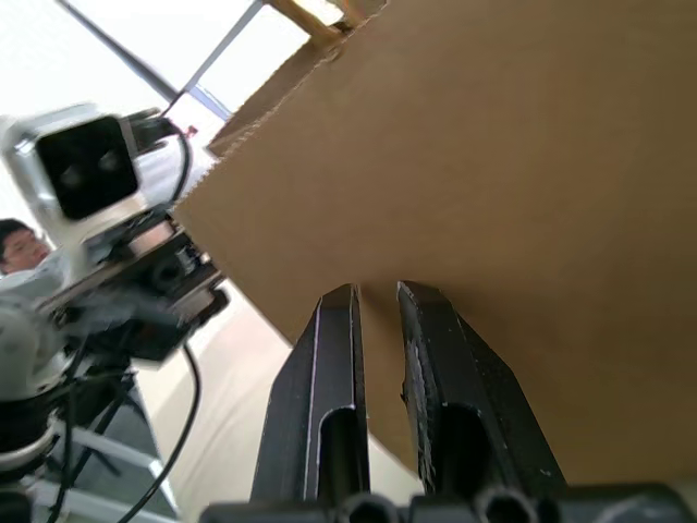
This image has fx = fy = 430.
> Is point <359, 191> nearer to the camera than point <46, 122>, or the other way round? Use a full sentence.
Of point <46, 122> and point <359, 191>, nearest the camera position is point <359, 191>.
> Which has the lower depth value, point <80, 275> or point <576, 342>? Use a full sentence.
Measured from the camera, the closer of point <80, 275> and point <576, 342> is point <576, 342>.
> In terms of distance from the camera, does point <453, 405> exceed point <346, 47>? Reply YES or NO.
NO
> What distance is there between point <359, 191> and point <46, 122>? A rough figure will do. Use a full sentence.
In the real scene, point <359, 191> and point <46, 122> are separated by 142 mm, point to point.
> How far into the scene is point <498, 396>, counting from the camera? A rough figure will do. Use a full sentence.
Looking through the camera, point <498, 396> is about 66 mm away.
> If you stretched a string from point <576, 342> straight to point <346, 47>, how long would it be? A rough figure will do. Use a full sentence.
A string stretched from point <576, 342> to point <346, 47> would measure 79 mm.
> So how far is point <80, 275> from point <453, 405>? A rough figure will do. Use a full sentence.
Point <453, 405> lies at a distance from point <80, 275> of about 181 mm.
